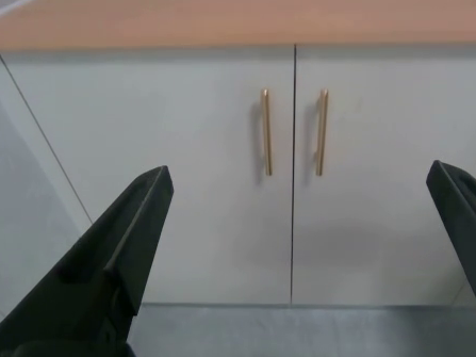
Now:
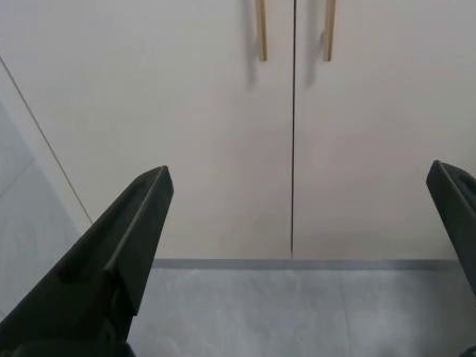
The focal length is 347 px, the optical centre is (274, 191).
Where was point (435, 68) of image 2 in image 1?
[405, 175]
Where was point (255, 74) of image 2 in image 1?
[261, 178]
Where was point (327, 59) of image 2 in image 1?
[319, 173]
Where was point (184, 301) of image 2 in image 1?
[199, 333]
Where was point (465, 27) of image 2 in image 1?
[427, 149]
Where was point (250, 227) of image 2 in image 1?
[257, 278]
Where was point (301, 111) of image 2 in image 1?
[299, 201]
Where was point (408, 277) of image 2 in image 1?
[394, 313]
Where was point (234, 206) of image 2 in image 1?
[244, 263]
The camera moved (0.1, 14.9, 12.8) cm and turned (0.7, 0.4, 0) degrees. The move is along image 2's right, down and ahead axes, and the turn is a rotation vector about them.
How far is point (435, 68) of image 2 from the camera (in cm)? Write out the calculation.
Same point in image 1: (405, 175)
Lens distortion: small
Corrected for the turn = (405, 175) rotated by (-0.7, -0.4, 0) degrees = (402, 179)
Disparity in y = 179 − 68 = 111 px
Pixels from centre = 179 − 191 = -12 px
Depth = (focal length × move down − pixels from centre × move ahead) / disparity = (347 × 14.9 − (-12) × 12.8) / 111 = (5170.3 − (-153.6)) / 111 = 5323.9 / 111 = 48.0 cm
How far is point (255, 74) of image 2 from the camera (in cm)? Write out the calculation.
Same point in image 1: (261, 178)
Lens distortion: small
Corrected for the turn = (261, 178) rotated by (-0.7, -0.4, 0) degrees = (259, 182)
Disparity in y = 182 − 74 = 108 px
Pixels from centre = 182 − 191 = -9 px
Depth = (focal length × move down − pixels from centre × move ahead) / disparity = (347 × 14.9 − (-9) × 12.8) / 108 = (5170.3 − (-115.2)) / 108 = 5285.5 / 108 = 48.9 cm
